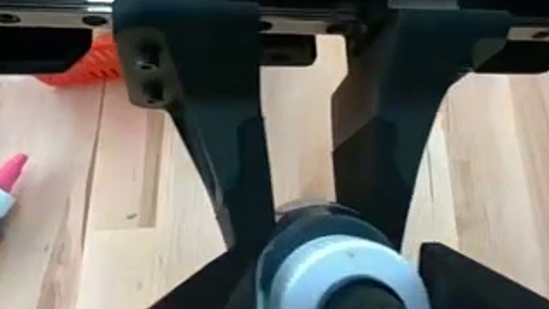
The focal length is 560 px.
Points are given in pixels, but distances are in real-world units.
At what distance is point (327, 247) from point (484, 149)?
26.5 centimetres

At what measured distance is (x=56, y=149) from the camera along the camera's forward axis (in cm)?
37.1

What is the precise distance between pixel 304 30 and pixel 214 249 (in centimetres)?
21.2

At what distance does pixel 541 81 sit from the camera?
1.140ft

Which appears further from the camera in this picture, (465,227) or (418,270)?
(465,227)

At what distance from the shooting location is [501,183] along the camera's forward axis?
32.4 centimetres

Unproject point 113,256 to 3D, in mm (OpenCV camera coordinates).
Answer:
(-96, 61, 336)

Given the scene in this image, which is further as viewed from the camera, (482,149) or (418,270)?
(482,149)

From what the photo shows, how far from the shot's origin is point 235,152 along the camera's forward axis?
112mm

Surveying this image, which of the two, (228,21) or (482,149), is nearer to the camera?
(228,21)

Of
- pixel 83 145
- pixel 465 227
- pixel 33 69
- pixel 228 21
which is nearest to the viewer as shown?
pixel 228 21

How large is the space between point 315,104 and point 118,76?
5.35 inches

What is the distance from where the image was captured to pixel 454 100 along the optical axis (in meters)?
0.35

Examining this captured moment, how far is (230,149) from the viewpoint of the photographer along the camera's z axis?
111mm

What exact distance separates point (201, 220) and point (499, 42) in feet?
0.80

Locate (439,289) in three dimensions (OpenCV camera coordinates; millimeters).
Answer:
(28, 23, 93)

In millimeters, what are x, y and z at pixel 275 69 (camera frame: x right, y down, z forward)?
(1, -57, 377)

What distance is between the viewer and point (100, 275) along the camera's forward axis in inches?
13.07

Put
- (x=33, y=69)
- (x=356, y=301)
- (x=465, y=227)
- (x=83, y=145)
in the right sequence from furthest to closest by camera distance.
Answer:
(x=83, y=145) → (x=465, y=227) → (x=33, y=69) → (x=356, y=301)

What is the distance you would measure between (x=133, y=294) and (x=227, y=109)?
241 mm

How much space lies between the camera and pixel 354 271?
0.10 m

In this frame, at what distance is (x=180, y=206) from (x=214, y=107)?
23.9cm

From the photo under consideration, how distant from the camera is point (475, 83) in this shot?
353mm
